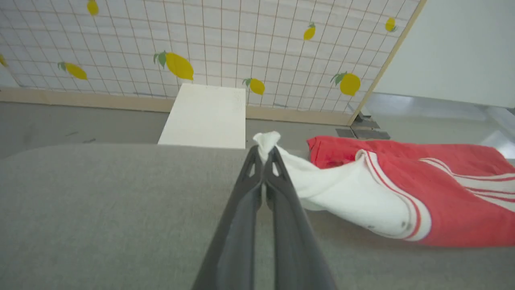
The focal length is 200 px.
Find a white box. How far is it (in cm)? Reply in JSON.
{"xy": [205, 116], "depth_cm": 58.8}
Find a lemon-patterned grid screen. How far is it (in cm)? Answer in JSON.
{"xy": [225, 52], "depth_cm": 60.9}
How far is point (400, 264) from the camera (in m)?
0.161
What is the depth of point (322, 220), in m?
0.183
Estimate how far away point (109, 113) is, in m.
0.737
